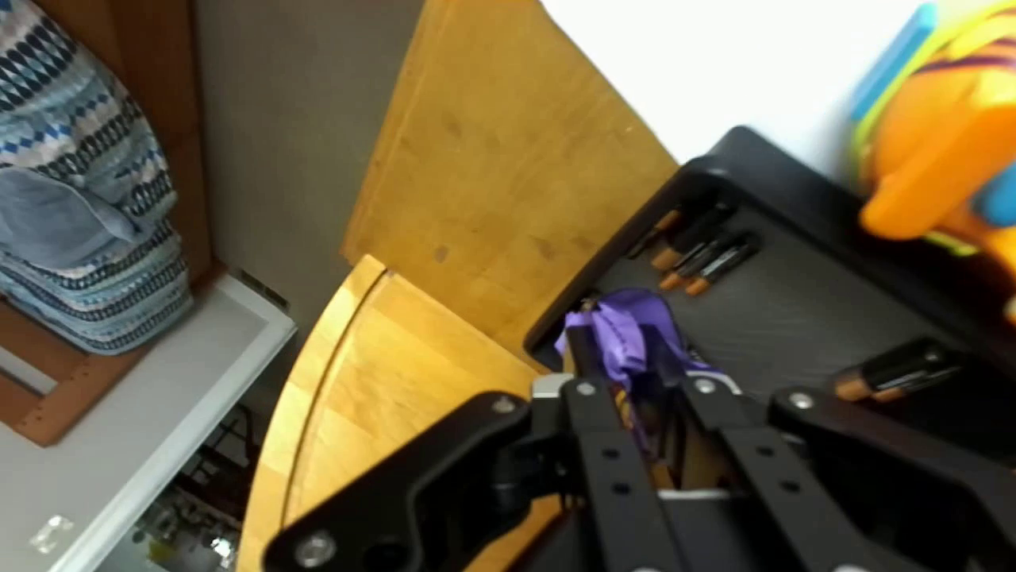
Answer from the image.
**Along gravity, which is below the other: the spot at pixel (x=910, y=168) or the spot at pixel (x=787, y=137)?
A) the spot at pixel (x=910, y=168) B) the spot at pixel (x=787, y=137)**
B)

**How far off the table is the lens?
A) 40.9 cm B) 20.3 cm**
B)

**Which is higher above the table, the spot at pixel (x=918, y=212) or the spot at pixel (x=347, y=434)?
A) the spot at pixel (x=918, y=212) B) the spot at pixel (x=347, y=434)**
B)

